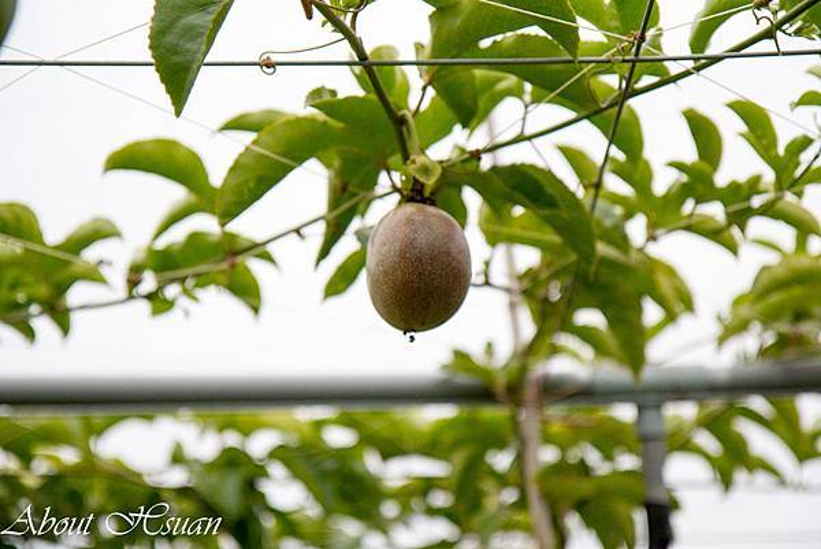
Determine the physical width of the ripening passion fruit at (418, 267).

5 cm

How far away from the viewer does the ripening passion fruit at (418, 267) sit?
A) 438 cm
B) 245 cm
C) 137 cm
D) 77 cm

D) 77 cm

